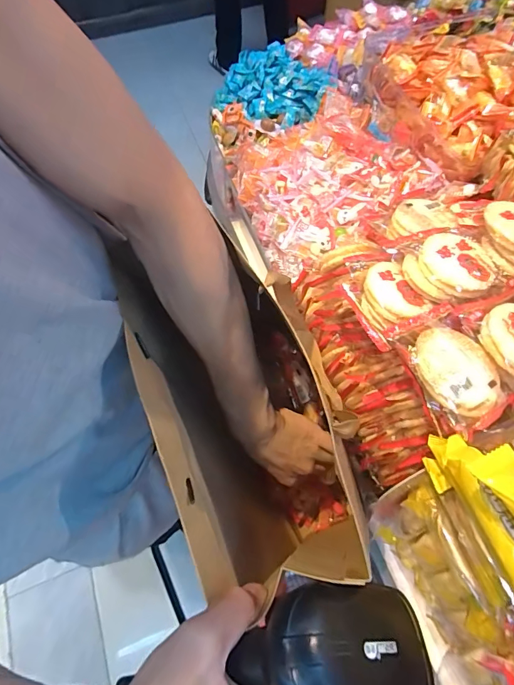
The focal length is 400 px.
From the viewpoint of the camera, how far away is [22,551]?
1.025 ft

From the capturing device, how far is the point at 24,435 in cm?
26.4

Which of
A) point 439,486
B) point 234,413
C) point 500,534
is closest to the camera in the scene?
point 500,534

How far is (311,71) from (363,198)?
372 millimetres

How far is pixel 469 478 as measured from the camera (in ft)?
0.935

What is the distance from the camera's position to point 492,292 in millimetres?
361

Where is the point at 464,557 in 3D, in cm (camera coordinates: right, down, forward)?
(17.7, 18.0, 35.1)

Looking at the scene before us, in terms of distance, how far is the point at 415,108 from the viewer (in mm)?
549

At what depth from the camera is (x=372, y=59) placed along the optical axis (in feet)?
1.953

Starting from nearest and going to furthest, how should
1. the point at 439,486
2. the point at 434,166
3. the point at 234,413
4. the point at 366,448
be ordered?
the point at 439,486
the point at 234,413
the point at 366,448
the point at 434,166

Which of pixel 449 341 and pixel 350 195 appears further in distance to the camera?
pixel 350 195

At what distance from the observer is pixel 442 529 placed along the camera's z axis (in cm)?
37.3

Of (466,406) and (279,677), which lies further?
(466,406)

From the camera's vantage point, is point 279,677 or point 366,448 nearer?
point 279,677

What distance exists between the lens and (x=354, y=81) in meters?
0.709

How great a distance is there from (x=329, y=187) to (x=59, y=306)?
1.421 feet

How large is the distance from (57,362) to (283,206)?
16.08 inches

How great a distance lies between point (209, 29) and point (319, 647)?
9.268 feet

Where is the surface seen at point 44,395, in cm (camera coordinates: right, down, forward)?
(-13.9, 3.3, 27.0)

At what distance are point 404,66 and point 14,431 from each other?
65.9cm

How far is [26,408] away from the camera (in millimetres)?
259

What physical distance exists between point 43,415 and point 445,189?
1.760 ft

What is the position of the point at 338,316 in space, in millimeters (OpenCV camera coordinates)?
(100, -34, 476)
